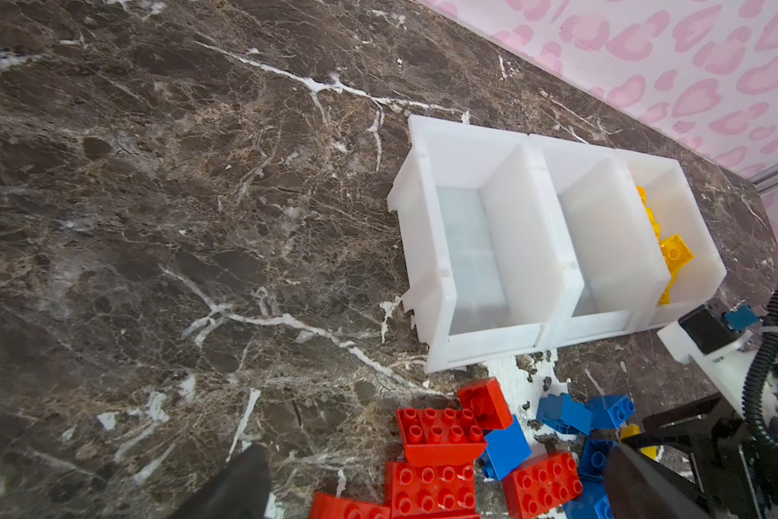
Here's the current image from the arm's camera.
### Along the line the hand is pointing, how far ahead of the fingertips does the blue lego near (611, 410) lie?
around 6.3 inches

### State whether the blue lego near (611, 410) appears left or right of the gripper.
right

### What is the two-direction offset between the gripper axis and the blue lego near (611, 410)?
right 6.1 inches and down 6.3 inches

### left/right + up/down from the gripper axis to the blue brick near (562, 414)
right 4.2 inches and down 5.9 inches

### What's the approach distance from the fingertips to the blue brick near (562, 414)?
around 5.8 inches

